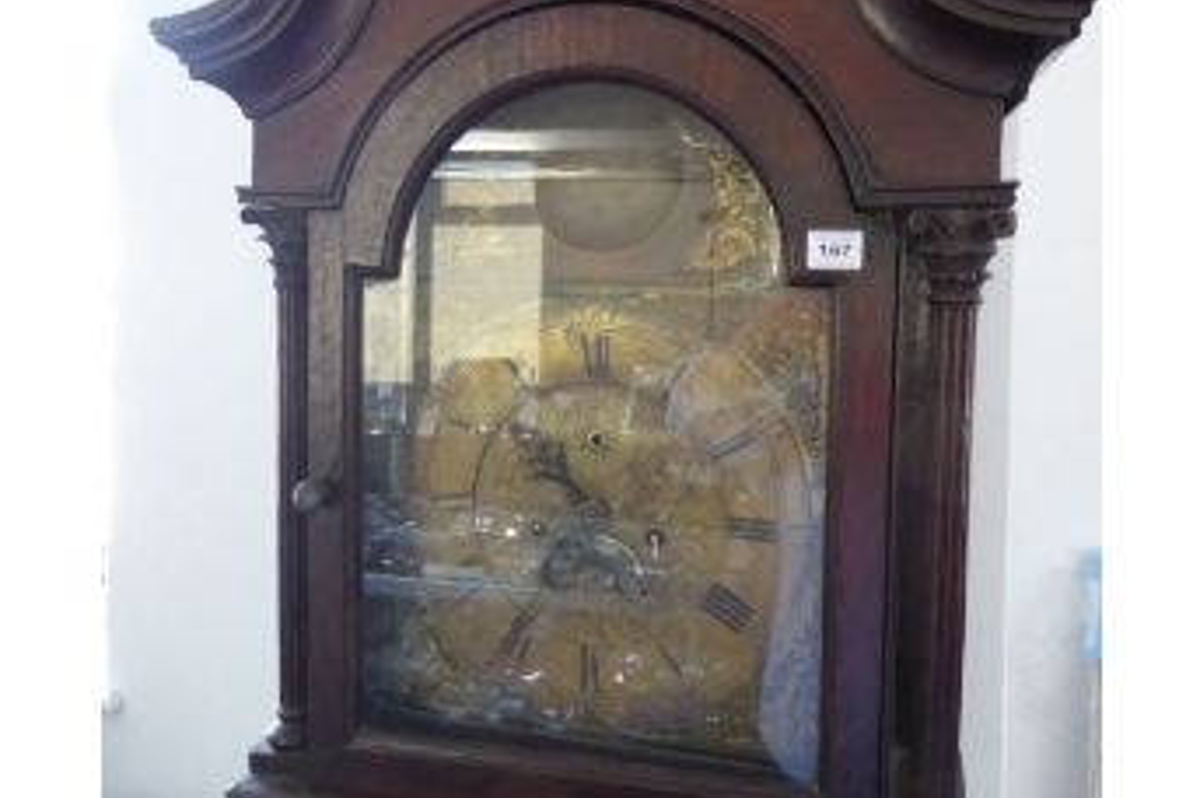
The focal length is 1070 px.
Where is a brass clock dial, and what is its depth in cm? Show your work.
Location: (603, 477)
Endpoints: (589, 736), (666, 106)
Span in the image = √((666 - 589)² + (736 - 106)²) = 635 px
Actual span ≈ 44.4 cm
Depth = focal length · actual span / span in the image = 1070 · 44.4 / 635 = 74.8 cm
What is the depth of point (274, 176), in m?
0.753
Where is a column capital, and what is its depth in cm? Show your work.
Location: (956, 246)
Endpoints: (932, 299), (981, 208)
Span in the image = √((981 - 932)² + (299 - 208)²) = 103 px
Actual span ≈ 6.2 cm
Depth = focal length · actual span / span in the image = 1070 · 6.2 / 103 = 64.4 cm
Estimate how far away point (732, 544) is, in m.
0.720
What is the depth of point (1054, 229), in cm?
95.8
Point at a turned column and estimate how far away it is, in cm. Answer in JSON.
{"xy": [942, 537], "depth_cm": 65.8}
